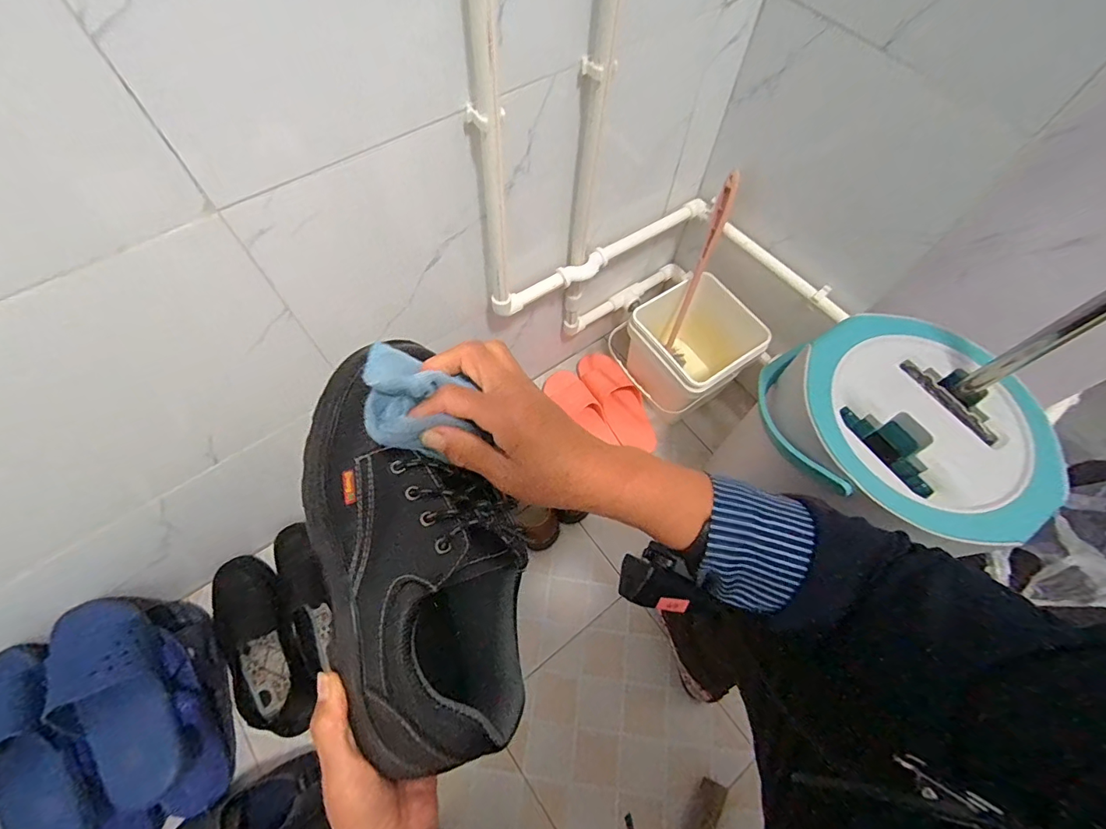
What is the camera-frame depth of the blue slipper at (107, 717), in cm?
59.2
